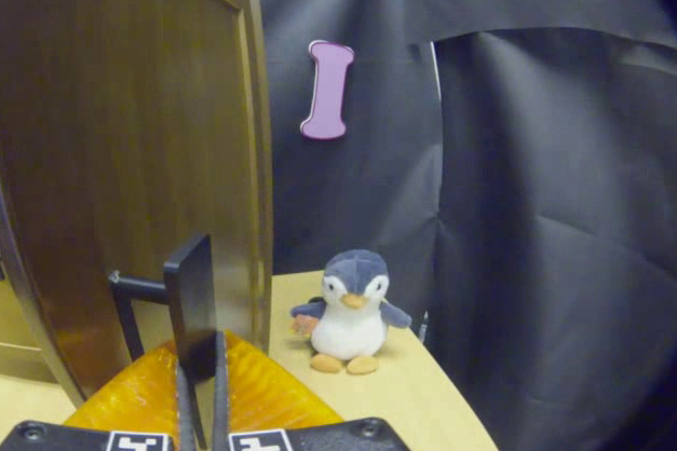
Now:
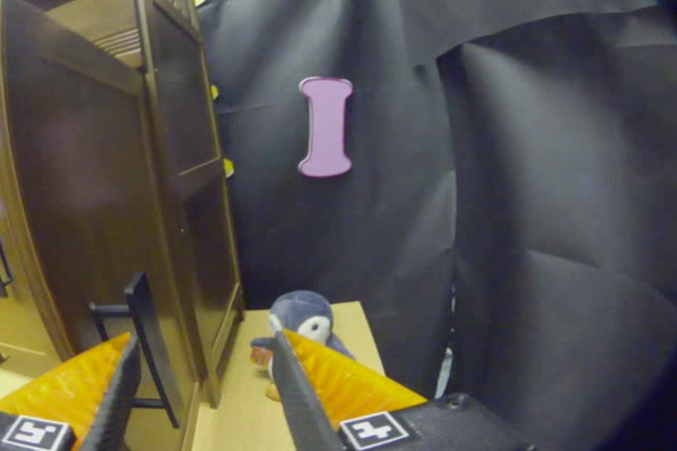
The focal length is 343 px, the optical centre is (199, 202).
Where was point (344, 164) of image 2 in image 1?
[340, 128]
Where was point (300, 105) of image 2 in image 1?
[306, 65]
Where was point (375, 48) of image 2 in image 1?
[376, 22]
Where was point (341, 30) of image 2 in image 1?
[348, 2]
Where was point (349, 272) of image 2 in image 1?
[335, 235]
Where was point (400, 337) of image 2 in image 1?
hidden
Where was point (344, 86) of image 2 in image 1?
[348, 54]
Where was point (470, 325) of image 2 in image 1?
[456, 289]
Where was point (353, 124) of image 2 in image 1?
[351, 91]
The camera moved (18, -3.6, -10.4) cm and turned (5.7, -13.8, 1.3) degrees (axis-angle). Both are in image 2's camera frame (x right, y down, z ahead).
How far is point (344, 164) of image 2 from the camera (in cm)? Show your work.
Same point in image 1: (340, 128)
Lens distortion: too large to triangulate
Depth ≈ 85.3 cm
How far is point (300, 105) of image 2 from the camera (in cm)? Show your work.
Same point in image 1: (306, 65)
Lens distortion: too large to triangulate
Depth ≈ 84.8 cm
